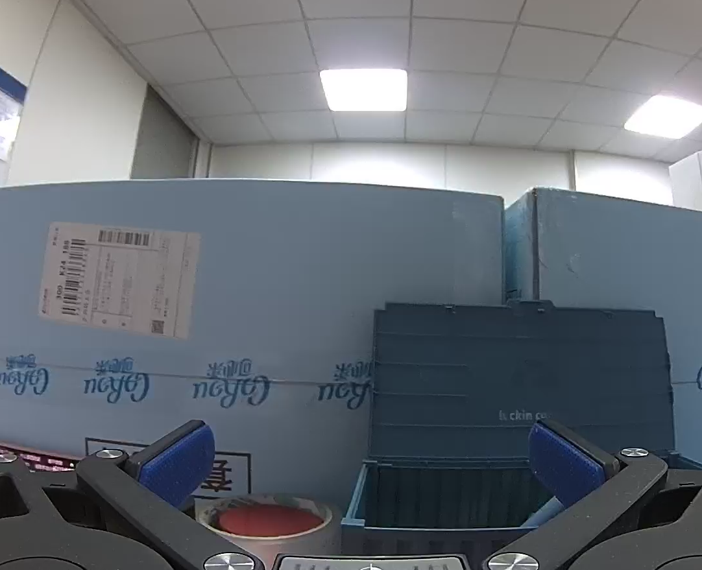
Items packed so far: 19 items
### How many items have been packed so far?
19 items

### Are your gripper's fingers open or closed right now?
Open

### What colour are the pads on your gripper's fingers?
Blue

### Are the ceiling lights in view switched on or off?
Switched on

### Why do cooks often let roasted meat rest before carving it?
Resting helps the meat keep more of its juices when it is cut.

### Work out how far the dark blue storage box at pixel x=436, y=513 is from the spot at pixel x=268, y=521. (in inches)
It comes to 4.0 in.

